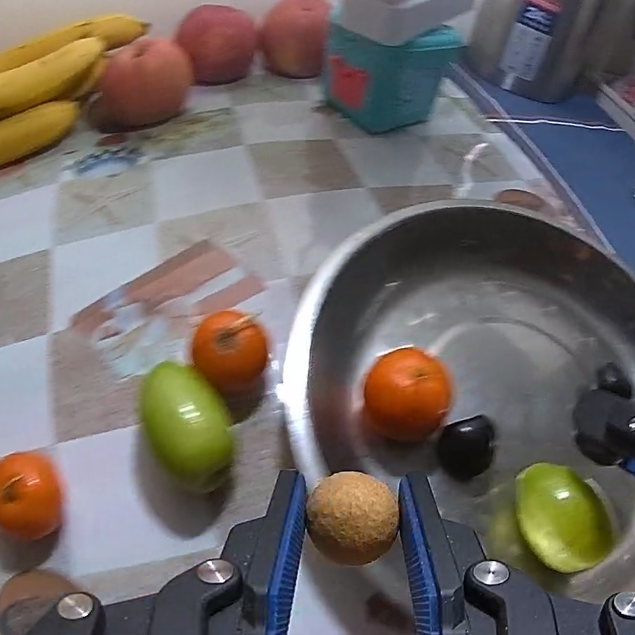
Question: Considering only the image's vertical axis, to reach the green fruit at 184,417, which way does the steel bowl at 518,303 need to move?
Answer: down

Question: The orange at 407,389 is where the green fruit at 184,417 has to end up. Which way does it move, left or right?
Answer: right

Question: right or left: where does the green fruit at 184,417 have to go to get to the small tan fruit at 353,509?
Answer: right

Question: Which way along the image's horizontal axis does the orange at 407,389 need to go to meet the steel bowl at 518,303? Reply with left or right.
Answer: right

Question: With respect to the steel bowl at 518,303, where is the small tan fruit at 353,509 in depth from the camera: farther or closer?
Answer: closer

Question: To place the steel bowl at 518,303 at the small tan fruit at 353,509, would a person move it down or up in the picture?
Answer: down

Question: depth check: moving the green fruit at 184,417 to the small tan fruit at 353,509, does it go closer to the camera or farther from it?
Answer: closer

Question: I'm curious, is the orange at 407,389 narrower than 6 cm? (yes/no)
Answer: yes

